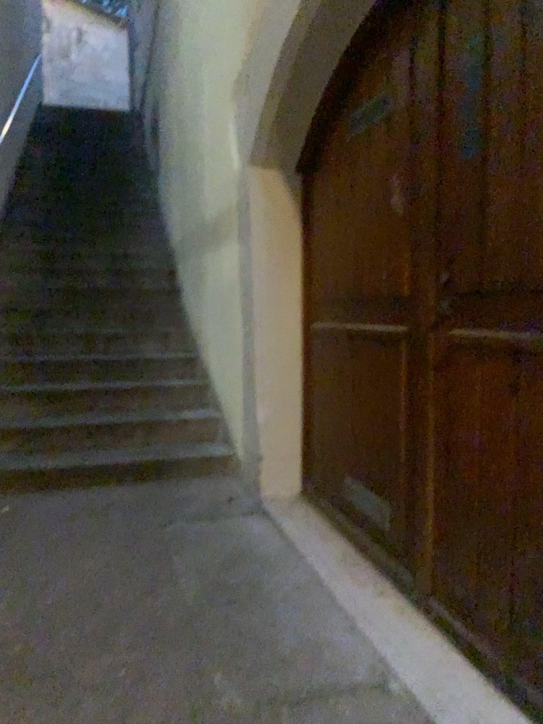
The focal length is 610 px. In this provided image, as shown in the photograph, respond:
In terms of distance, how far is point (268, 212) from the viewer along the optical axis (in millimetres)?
2982

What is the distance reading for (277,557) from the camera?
7.83 ft

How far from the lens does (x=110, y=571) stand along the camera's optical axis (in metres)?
2.27

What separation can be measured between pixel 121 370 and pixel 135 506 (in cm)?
151

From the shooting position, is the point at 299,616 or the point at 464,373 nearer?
the point at 464,373

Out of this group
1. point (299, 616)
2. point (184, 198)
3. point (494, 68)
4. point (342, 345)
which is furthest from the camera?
point (184, 198)

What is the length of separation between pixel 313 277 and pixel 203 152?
64.0 inches

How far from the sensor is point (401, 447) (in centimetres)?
218

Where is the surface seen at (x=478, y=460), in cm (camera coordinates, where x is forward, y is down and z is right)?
(175, 31, 60)

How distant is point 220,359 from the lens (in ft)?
12.7

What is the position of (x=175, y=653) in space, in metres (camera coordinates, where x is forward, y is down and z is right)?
(1.75, 0.86, -0.27)

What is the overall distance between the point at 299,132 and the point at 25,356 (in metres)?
2.55

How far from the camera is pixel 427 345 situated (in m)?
2.00

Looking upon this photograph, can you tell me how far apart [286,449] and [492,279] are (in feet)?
5.47

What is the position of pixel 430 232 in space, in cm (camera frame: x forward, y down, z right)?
(196, -39, 51)

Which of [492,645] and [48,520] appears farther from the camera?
[48,520]

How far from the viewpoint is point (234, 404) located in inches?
143

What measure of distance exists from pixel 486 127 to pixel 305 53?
1.13 m

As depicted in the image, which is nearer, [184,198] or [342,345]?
[342,345]

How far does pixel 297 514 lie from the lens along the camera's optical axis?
2.84 meters

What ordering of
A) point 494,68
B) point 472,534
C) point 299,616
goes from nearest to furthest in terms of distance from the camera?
point 494,68 → point 472,534 → point 299,616

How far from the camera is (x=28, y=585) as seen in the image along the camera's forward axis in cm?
217

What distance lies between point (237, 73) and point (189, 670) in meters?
2.86
